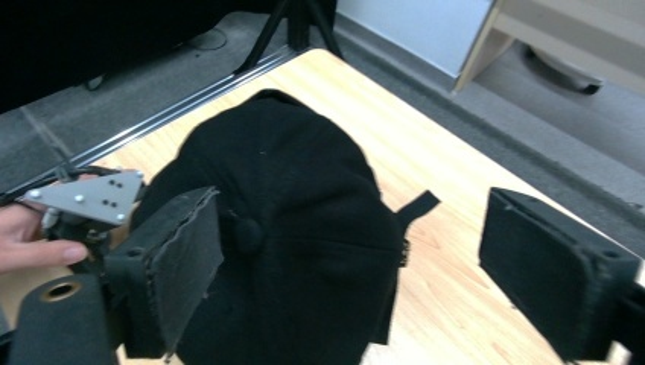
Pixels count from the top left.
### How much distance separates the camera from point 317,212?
roughly 159 mm

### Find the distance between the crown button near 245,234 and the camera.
roughly 144 mm

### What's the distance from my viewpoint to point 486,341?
roughly 363 mm

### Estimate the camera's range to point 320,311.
roughly 167 mm

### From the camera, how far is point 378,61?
roughly 1711 mm

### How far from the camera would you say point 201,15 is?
roughly 1526 mm

